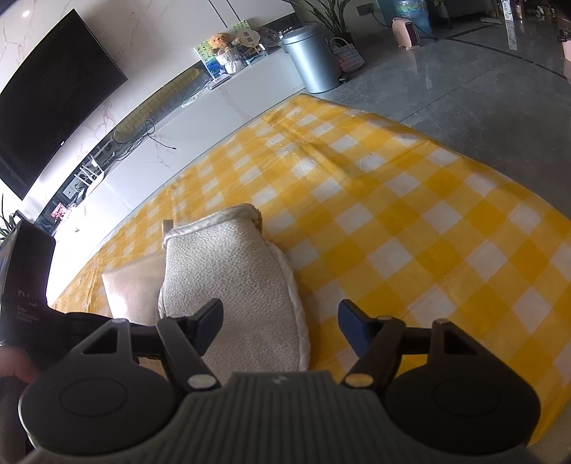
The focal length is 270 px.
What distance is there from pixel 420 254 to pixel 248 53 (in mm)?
1658

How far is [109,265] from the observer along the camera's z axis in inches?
16.44

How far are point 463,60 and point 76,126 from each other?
7.710 ft

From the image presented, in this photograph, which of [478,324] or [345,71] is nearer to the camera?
[478,324]

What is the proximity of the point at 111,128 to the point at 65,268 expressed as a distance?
3.558 ft

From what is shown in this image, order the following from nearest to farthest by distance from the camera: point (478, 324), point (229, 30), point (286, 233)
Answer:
point (478, 324) < point (286, 233) < point (229, 30)

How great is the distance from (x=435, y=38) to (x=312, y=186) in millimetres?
2104

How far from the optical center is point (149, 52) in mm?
1180

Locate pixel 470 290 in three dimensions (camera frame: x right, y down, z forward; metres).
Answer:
(0.135, 0.035, 0.154)

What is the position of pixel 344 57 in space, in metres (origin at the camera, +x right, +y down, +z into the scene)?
(0.381, -1.101, 1.297)

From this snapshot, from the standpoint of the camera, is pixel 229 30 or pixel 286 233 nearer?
pixel 286 233

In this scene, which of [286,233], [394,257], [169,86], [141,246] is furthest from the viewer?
[169,86]

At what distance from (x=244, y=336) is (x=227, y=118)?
153.9 cm

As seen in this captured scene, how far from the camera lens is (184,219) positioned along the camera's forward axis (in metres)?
0.370

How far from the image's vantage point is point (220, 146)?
1.544ft

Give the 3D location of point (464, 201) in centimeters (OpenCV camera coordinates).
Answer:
(16.0, -3.5, 19.3)

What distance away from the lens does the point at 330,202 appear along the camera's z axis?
0.264 metres

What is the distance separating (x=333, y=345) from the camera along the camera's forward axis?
18.2cm

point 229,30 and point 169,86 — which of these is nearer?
point 229,30

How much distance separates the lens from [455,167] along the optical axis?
8.50 inches

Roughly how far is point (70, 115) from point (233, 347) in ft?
5.834

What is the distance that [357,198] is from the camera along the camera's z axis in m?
0.251

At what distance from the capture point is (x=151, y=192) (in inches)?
60.18
